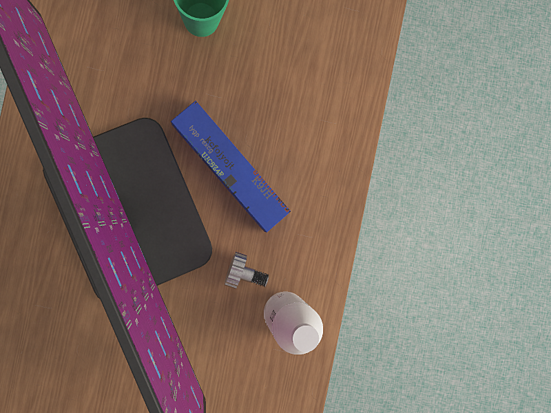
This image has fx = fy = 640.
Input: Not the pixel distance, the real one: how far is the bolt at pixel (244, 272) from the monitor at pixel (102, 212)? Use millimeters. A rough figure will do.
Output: Approximately 297 millimetres.
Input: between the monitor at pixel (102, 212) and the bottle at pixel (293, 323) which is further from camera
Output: The bottle.
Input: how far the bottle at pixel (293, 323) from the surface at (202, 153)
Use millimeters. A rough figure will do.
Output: Approximately 260 millimetres.
